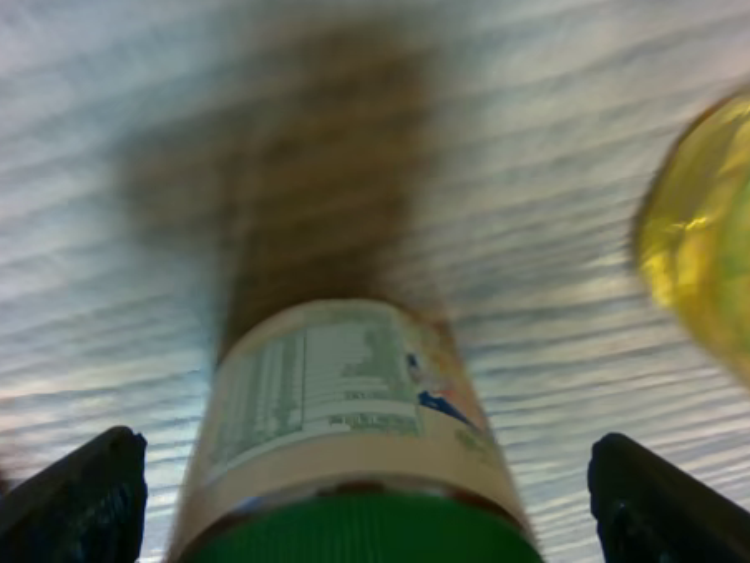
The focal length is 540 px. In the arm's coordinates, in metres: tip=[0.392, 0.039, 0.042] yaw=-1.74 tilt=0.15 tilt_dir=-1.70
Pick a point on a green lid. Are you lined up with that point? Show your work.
Green lid: pixel (370, 527)
Spot straight below the gripper: (356, 328)
Error right in the image ≈ -0.004 m
Error up in the image ≈ 0.010 m, after correcting for the viewing angle (in raw pixels, the point is below the landing spot)
Image right, in the arm's axes = (cos(yaw), sin(yaw)) = (cos(-1.74), sin(-1.74)) = (-0.168, -0.986)
Image up, in the arm's axes = (-sin(yaw), cos(yaw)) = (0.986, -0.168)
Move = error right · image right + error up · image up = -0.004 · (-0.168, -0.986) + 0.010 · (0.986, -0.168) = (0.011, 0.002) m
New position = tip + move = (0.392, 0.039) + (0.011, 0.002) = (0.403, 0.041) m
Length of the move = √(0.011² + 0.002²) = 0.011 m
Lined up (within 0.02 m)? 0.011 < 0.02, so yes
